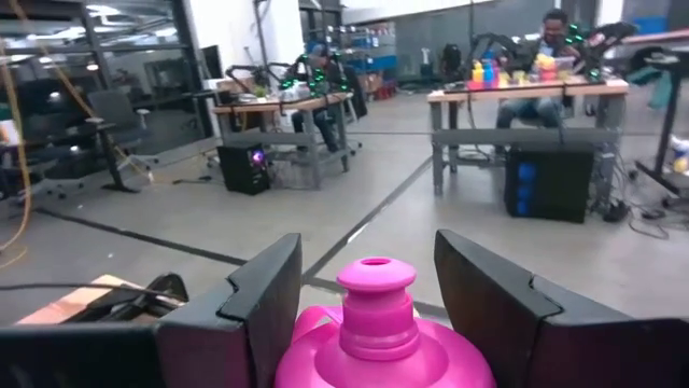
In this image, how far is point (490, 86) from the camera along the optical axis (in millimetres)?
2534

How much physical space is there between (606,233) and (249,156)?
9.186 ft

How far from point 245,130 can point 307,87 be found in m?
0.812

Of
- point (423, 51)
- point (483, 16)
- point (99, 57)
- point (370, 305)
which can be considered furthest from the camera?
point (423, 51)

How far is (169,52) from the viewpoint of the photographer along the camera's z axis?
191.00 inches

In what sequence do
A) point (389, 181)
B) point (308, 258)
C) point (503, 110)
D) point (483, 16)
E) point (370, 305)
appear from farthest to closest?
point (483, 16)
point (389, 181)
point (503, 110)
point (308, 258)
point (370, 305)

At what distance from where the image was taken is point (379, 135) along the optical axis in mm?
5019

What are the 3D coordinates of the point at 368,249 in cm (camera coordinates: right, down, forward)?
(17.0, 36.4, 228.3)

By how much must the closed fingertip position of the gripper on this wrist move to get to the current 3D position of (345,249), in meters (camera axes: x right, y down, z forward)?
(0.006, 0.349, 2.200)

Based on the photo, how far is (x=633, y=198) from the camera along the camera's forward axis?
245.2 centimetres

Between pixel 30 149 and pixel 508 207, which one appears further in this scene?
pixel 30 149

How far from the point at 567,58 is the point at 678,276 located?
168.4 centimetres

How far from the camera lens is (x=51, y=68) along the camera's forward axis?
3813mm

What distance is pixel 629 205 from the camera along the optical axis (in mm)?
2375

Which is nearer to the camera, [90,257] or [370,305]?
[370,305]

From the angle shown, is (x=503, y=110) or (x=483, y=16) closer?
(x=503, y=110)

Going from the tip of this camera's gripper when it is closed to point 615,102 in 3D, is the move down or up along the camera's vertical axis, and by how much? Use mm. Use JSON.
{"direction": "up", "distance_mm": 604}

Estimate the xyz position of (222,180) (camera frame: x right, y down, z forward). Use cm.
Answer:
(-133.9, -14.4, 389.7)

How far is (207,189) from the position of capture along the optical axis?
144.16 inches

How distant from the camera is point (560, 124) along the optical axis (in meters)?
2.470

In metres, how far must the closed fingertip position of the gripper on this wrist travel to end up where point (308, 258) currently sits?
2.189

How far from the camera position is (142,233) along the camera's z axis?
9.178 feet

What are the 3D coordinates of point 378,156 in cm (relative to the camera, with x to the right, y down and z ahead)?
(42.2, -43.1, 413.1)

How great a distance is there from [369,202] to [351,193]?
27.6 centimetres

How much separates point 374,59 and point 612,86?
415.6 cm

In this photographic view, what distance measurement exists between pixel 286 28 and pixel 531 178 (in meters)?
3.467

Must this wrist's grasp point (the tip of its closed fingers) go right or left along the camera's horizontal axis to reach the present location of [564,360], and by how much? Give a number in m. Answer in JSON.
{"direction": "right", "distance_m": 0.024}
